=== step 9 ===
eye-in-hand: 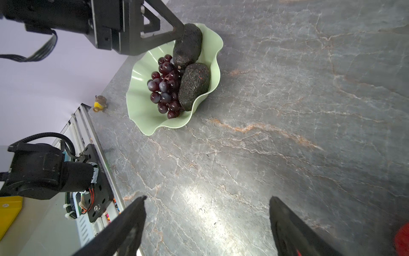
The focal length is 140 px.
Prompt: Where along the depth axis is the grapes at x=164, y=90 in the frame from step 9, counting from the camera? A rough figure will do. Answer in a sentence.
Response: Its depth is about 27 centimetres.

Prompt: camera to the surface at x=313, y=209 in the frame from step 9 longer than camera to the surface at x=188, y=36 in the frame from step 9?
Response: No

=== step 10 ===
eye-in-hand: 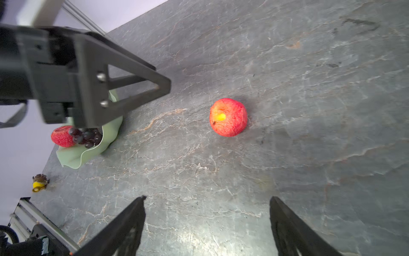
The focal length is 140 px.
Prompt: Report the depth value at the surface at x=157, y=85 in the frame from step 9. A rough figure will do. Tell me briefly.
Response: Close to 26 centimetres.

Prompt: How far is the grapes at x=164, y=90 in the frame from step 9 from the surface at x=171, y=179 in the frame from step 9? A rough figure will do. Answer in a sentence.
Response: It comes to 16 centimetres.

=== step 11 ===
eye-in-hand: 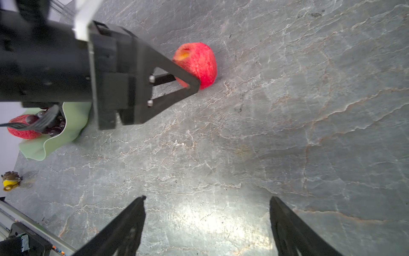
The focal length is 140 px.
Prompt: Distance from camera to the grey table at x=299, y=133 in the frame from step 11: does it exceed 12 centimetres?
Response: Yes

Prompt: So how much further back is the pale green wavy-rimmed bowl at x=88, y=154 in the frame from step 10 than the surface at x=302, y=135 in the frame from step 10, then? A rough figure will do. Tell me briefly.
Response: 12 centimetres farther.

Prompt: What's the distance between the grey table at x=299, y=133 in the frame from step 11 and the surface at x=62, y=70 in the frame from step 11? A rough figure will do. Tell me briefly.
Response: 22 centimetres or so.

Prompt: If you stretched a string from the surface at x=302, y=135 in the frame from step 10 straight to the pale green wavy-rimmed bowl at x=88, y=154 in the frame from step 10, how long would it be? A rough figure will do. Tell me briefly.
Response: 41 centimetres or so.

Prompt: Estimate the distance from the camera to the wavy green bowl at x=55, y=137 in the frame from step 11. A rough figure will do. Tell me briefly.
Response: Somewhere near 26 centimetres.

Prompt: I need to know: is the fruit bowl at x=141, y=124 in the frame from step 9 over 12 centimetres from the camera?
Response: Yes

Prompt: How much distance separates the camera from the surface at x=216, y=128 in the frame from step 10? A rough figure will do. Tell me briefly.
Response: 21 centimetres, roughly.

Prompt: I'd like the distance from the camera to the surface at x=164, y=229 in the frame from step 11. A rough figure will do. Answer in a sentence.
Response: The depth is 20 centimetres.

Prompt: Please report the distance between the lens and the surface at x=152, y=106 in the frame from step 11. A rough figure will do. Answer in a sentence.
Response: The camera is 14 centimetres from the surface at x=152, y=106 in the frame from step 11.

